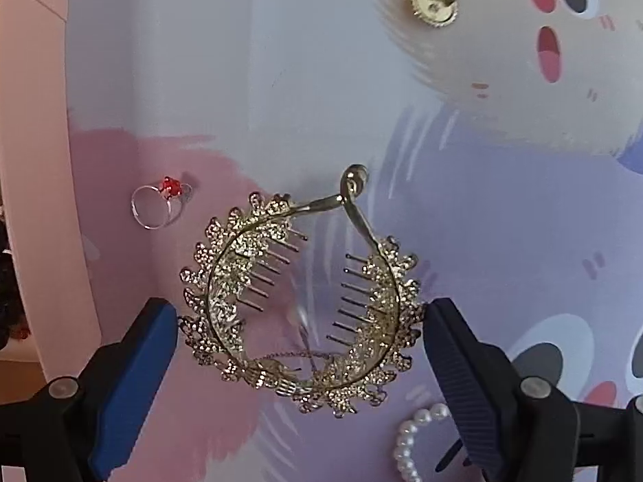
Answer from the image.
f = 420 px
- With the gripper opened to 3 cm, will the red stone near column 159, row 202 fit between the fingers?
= Yep.
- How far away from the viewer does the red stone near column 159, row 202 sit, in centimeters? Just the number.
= 15.0
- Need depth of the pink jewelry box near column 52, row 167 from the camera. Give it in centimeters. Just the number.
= 13.0
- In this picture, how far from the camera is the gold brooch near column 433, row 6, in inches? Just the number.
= 6.0
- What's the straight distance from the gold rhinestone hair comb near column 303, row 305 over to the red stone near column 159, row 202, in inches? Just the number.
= 2.6
